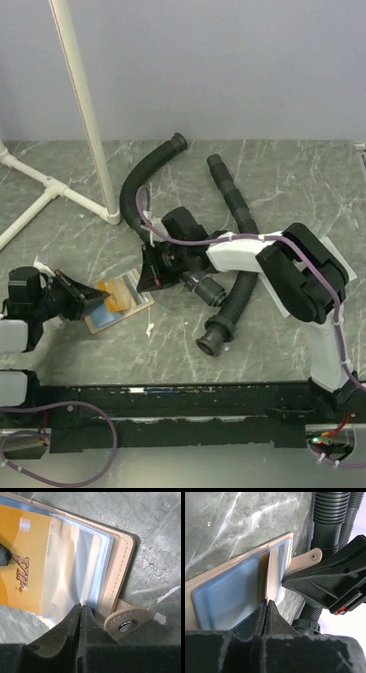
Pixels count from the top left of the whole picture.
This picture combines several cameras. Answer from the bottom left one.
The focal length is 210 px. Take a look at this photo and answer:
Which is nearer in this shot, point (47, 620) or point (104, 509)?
point (104, 509)

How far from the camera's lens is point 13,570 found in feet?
0.560

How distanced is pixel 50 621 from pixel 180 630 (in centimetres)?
10.8

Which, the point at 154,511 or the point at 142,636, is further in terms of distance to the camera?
the point at 142,636

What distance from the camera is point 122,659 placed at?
32 millimetres

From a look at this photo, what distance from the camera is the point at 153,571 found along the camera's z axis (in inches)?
4.61

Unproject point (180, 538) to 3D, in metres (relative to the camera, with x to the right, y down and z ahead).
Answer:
(0.045, -0.022, 0.104)

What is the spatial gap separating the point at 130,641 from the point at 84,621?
4.5 centimetres

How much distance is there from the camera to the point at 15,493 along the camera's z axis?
18.9 cm

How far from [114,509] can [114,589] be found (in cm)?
4.9

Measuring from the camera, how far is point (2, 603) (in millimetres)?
186

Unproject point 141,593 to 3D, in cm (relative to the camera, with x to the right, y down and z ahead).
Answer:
(3.1, 0.7, 12.5)

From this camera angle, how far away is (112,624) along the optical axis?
0.120 m

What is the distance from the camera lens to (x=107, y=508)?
12.9 centimetres

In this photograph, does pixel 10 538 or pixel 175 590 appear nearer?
pixel 175 590

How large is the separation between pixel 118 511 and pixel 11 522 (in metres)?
0.084

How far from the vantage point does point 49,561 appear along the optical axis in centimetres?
16.1
